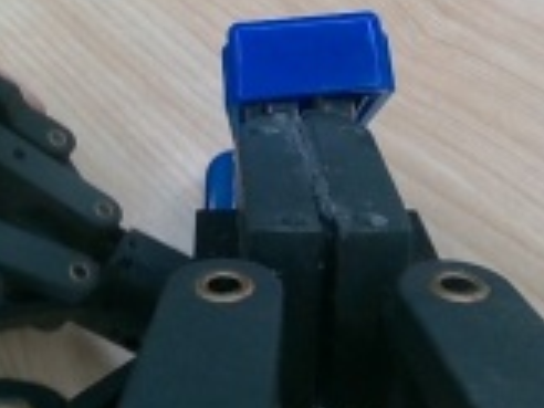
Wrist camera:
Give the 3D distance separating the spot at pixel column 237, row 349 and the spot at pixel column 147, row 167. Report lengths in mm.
190mm
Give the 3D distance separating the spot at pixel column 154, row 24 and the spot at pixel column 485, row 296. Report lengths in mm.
246mm
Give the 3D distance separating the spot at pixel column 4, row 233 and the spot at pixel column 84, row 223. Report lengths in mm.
21mm
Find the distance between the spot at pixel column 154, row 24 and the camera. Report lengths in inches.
11.5in
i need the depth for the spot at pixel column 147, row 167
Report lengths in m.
0.247m
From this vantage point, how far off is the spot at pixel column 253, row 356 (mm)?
62mm
